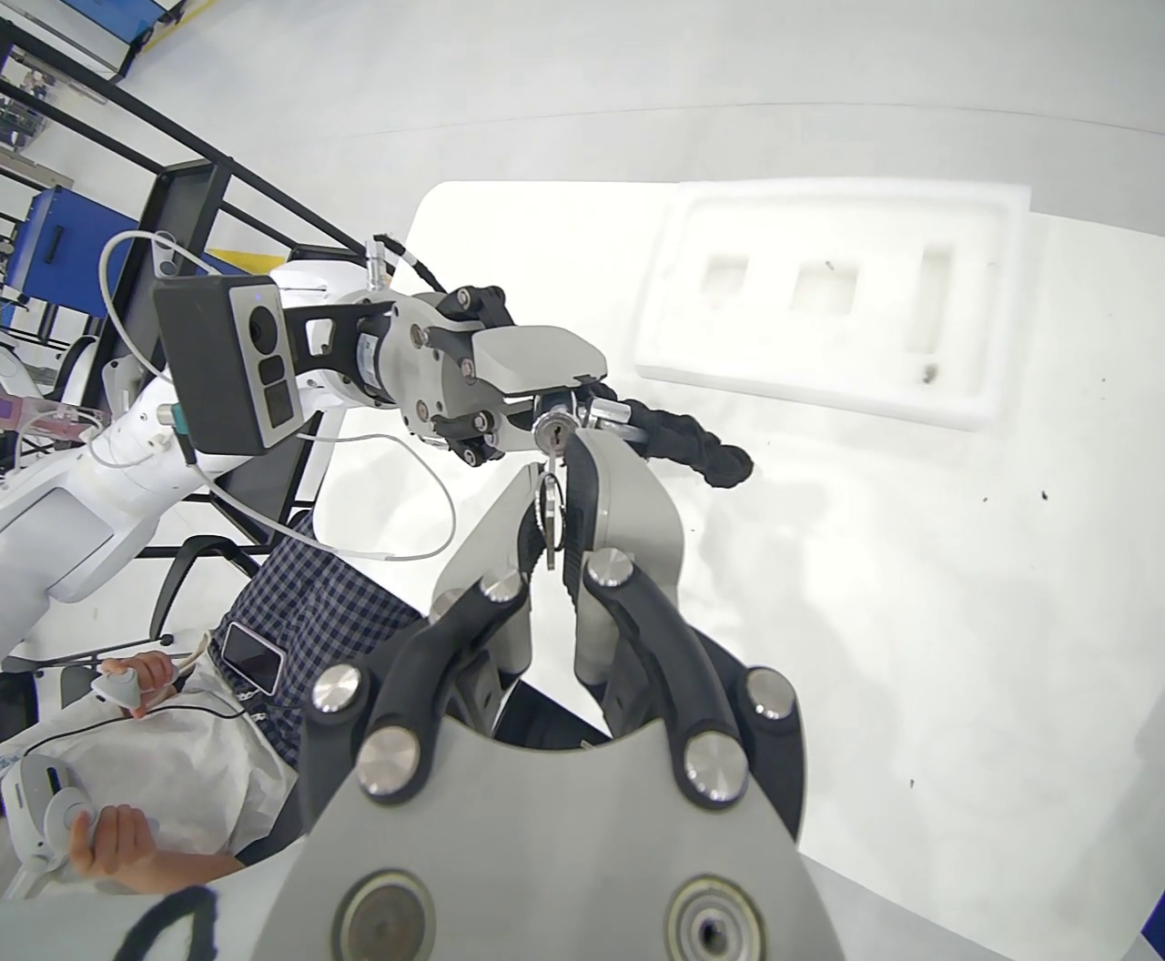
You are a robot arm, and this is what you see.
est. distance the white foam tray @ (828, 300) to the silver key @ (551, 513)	407mm
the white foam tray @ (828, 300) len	327mm
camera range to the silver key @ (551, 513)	110mm
